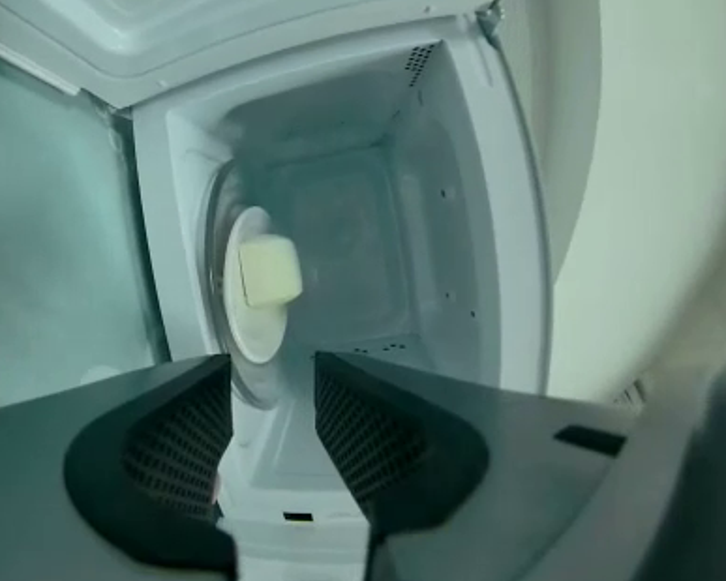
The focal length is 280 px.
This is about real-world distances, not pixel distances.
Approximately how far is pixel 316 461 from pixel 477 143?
0.253 metres

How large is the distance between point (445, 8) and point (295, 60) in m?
0.088

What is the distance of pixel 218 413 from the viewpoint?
0.097 m

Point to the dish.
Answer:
(259,336)

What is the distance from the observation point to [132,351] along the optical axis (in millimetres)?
148

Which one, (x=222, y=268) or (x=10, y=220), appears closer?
(x=10, y=220)

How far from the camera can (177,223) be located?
14.5 cm

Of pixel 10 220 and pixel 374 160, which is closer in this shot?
pixel 10 220

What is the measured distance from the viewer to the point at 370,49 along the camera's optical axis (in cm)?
12.6

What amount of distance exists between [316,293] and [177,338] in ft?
0.905

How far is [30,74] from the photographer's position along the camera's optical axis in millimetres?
49

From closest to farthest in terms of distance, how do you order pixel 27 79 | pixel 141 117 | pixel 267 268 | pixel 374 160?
1. pixel 27 79
2. pixel 141 117
3. pixel 267 268
4. pixel 374 160

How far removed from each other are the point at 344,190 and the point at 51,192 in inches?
13.88

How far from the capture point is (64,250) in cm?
9.5

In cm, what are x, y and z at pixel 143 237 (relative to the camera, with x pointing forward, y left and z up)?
(16.1, 15.7, 3.2)

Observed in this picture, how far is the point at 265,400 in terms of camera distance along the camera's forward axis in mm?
241

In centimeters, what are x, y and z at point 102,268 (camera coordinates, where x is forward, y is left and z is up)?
(12.4, 15.3, 0.4)

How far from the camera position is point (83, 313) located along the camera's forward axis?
0.109 metres
